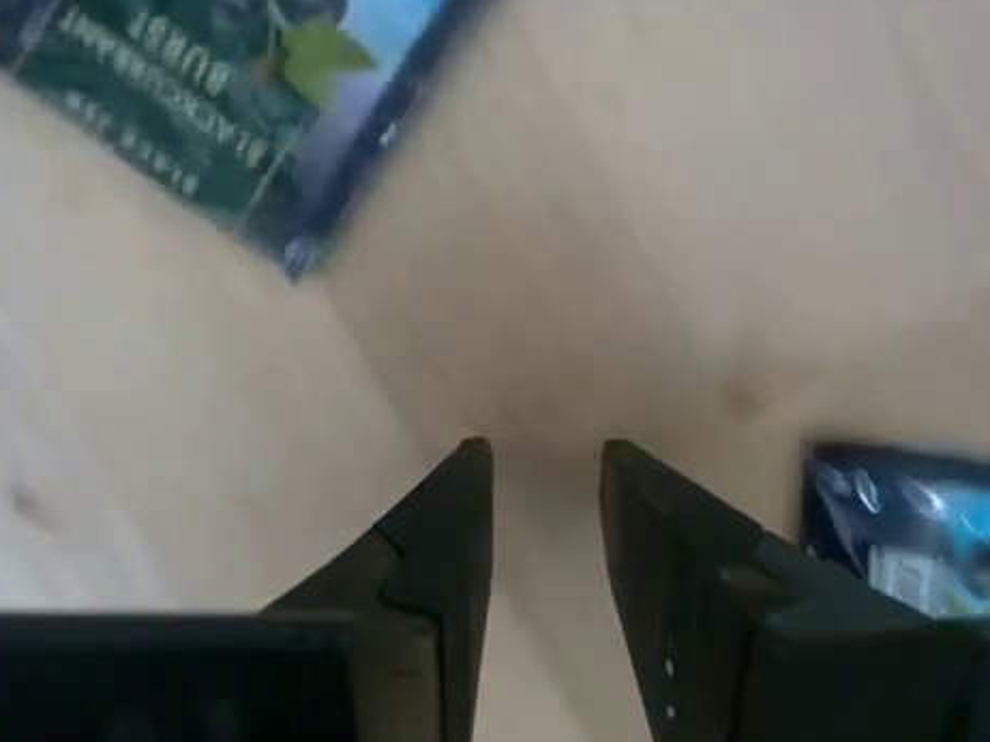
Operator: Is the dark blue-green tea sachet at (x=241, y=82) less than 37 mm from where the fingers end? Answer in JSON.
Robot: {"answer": false}
